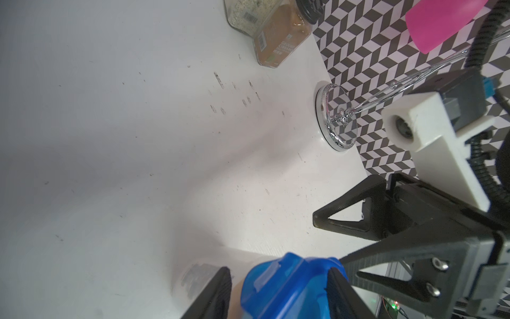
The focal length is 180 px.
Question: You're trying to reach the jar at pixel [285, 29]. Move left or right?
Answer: Right

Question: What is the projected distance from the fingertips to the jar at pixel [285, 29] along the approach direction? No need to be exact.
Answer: Approx. 24 centimeters

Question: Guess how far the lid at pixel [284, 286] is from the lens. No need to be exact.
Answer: Approx. 8 centimeters

